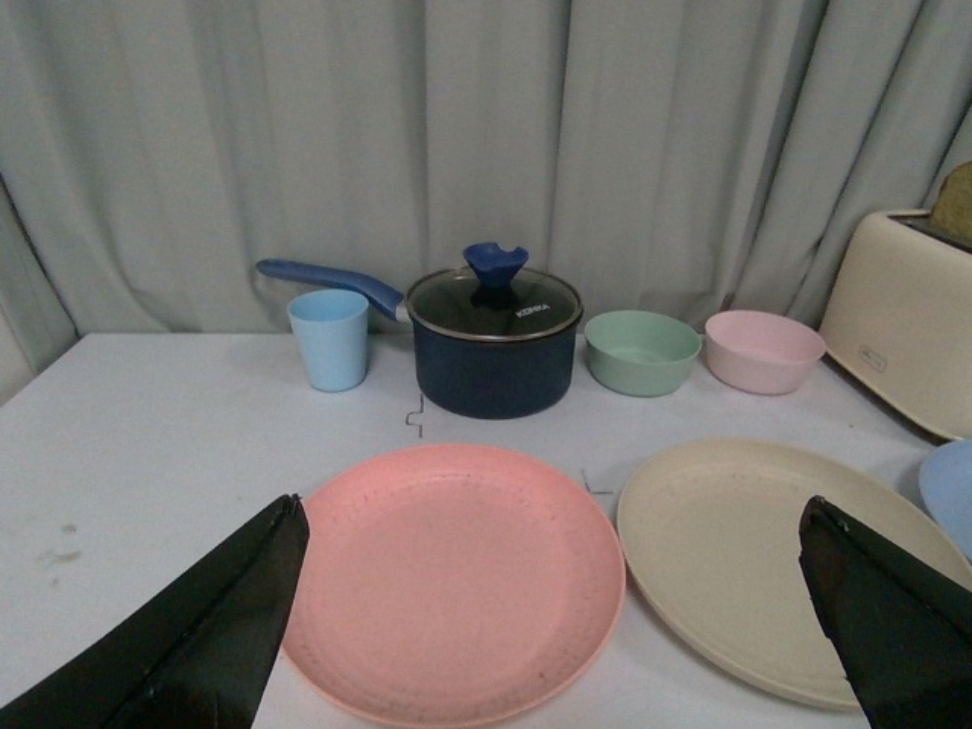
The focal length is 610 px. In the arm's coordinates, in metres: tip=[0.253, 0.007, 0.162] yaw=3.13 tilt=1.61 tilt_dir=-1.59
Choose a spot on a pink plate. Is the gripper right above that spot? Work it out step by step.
Pink plate: pixel (457, 577)
Where the gripper would land: below the picture
Gap right in the picture ≈ -0.018 m
Gap up in the picture ≈ 0.226 m
Picture right, in the arm's axes = (cos(yaw), sin(yaw)) = (cos(3.13), sin(3.13)) = (-1.000, 0.012)
Picture up, in the arm's axes = (-sin(yaw), cos(yaw)) = (-0.012, -1.000)
Move = gap right × picture right + gap up × picture up = -0.018 × (-1.000, 0.012) + 0.226 × (-0.012, -1.000) = (0.015, -0.226) m
Goal = tip + move = (0.253, 0.007) + (0.015, -0.226) = (0.268, -0.219) m
Distance to move = √(0.015² + (-0.226)²) = 0.226 m
Lined up (within 0.02 m)? 0.226 ≥ 0.02, so no
